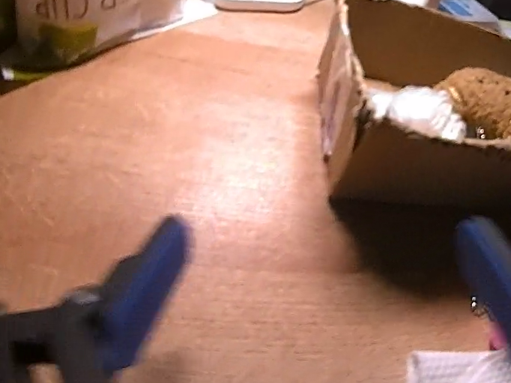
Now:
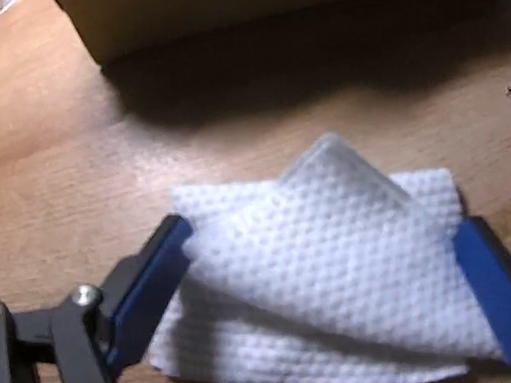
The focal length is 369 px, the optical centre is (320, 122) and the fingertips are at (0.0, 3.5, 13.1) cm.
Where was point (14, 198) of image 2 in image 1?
[232, 315]
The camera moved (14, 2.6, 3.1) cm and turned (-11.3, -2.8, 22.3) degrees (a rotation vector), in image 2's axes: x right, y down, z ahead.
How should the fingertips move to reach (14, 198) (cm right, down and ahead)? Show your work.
Match in image 1: (232, 315)
Lens distortion: too large to triangulate
Depth by eye ≈ 12.3 cm
Right of the camera ≈ -14.1 cm
Down from the camera ≈ 3.5 cm
Offset = (right, down, depth) - fingertips = (-14.1, 3.5, 12.3) - (0.0, 3.5, 13.1) = (-14.1, 0.0, -0.8) cm
Is that point where the fingertips would close? no
